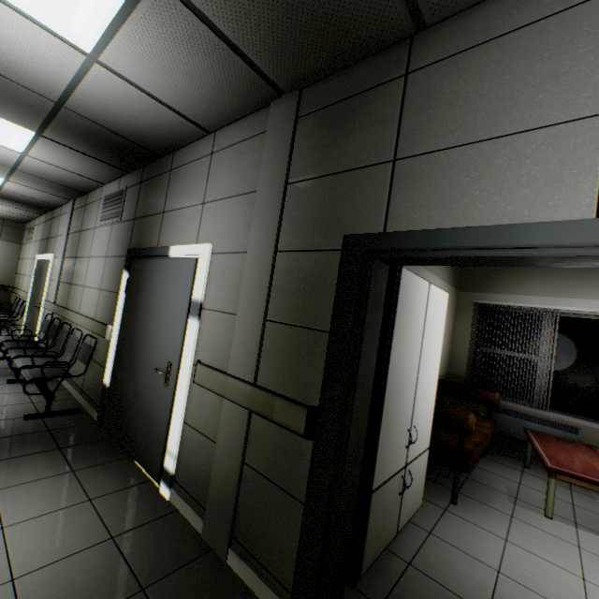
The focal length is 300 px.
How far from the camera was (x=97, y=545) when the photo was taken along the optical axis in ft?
6.47

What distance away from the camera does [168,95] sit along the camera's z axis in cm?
243

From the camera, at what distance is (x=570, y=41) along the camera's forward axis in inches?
47.0

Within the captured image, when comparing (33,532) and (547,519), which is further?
(547,519)

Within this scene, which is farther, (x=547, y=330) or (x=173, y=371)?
(x=547, y=330)

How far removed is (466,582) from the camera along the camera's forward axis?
2.12m

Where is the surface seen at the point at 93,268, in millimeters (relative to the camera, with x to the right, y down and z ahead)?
(-3260, -495, 4730)

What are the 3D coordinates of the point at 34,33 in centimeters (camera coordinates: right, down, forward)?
(-177, -178, 200)

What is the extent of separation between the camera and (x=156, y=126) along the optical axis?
291 centimetres

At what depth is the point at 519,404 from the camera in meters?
4.96

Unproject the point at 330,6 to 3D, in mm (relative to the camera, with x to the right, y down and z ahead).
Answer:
(161, -1509, 1540)

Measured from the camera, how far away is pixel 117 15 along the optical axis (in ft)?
5.88

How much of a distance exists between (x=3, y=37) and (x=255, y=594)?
403 cm

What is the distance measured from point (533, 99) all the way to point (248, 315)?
6.19ft

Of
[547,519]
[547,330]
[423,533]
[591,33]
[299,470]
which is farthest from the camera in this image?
[547,330]

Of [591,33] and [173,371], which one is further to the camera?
[173,371]

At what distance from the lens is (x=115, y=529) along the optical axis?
6.97ft

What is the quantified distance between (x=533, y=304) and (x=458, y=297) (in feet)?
3.85

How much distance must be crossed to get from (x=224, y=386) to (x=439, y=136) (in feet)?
6.71

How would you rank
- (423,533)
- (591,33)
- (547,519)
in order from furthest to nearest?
(547,519) → (423,533) → (591,33)

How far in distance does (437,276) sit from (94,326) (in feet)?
16.9

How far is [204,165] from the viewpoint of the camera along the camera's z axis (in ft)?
9.58

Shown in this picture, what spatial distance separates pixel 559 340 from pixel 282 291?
17.7 ft
